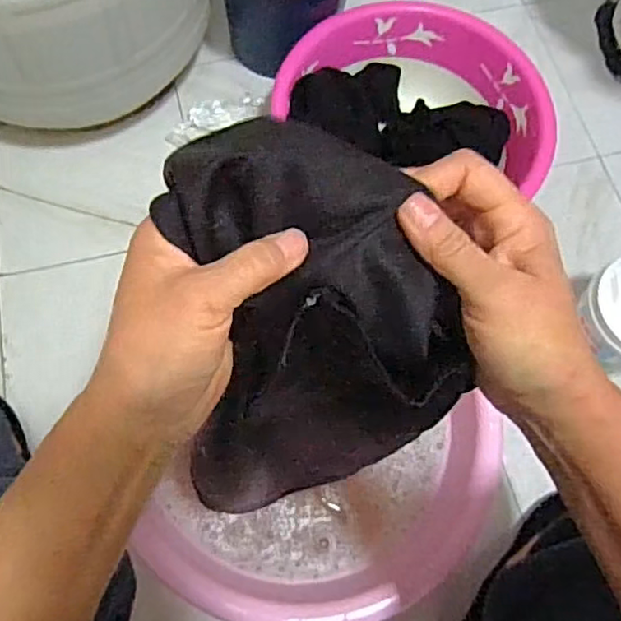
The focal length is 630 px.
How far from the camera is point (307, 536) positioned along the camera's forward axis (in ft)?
2.32

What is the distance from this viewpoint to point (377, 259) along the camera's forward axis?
0.976 ft

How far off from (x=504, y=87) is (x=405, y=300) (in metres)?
0.69

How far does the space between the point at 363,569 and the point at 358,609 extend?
0.05 meters

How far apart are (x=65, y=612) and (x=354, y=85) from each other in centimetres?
79.4

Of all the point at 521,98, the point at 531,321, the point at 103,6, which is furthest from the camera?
the point at 521,98

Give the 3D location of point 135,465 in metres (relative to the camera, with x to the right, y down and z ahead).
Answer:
(-0.077, 0.065, 0.274)

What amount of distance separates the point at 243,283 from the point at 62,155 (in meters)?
0.78

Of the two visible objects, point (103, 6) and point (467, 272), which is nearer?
point (467, 272)

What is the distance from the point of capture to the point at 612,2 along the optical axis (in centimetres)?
103.9

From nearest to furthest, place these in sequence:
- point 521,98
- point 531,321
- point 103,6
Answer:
1. point 531,321
2. point 103,6
3. point 521,98

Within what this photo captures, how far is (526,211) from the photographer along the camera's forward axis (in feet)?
0.98

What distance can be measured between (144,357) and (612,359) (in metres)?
0.69

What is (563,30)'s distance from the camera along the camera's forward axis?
104.0cm

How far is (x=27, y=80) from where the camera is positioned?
0.71 meters

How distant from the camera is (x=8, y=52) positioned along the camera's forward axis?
65.7 cm

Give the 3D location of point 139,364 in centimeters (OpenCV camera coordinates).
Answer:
(-7.0, 2.1, 25.2)

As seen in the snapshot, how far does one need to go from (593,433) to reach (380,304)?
10.4cm

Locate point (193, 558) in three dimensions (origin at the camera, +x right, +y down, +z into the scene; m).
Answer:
(-0.123, 0.248, 0.665)

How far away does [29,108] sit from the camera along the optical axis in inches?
30.65

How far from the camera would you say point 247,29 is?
896 mm

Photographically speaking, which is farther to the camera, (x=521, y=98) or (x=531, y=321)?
(x=521, y=98)
